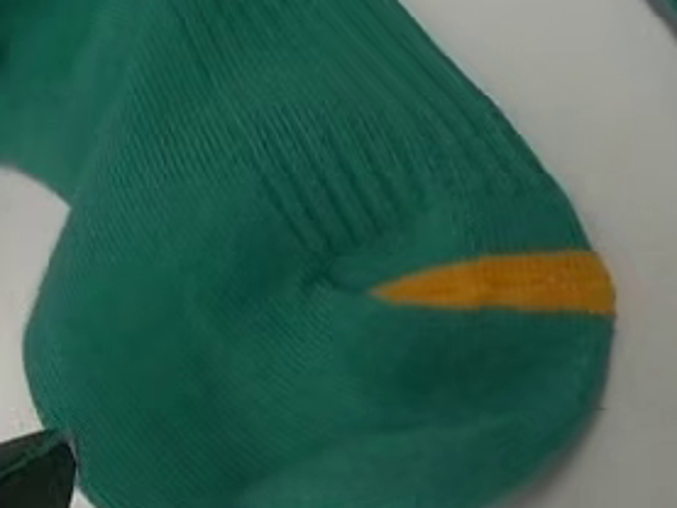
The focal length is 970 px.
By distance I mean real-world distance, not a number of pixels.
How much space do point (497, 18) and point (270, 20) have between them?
0.033 meters

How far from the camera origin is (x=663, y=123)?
0.116 metres

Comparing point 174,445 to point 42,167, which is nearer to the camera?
point 174,445

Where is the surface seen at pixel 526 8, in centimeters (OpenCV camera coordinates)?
(2.5, -3.3, 13.4)

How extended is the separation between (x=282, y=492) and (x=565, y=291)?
42mm

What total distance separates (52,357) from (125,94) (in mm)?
44

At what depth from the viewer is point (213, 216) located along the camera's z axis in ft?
0.437

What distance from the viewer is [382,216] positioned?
123mm

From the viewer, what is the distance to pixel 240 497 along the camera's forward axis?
121mm

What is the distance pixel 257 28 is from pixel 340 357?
0.183 ft

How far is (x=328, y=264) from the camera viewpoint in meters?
0.124

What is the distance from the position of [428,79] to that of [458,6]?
16mm

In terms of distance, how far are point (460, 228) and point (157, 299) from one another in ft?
0.140

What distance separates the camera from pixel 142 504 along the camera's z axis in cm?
12.6

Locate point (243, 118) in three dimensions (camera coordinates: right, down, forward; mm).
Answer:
(-13, -19, 138)

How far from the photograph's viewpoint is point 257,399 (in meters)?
0.123

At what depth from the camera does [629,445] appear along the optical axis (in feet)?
0.352

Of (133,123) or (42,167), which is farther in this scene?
(42,167)

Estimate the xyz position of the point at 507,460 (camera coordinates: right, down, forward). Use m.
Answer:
(0.019, 0.024, 0.110)

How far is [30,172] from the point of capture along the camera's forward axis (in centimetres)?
20.7
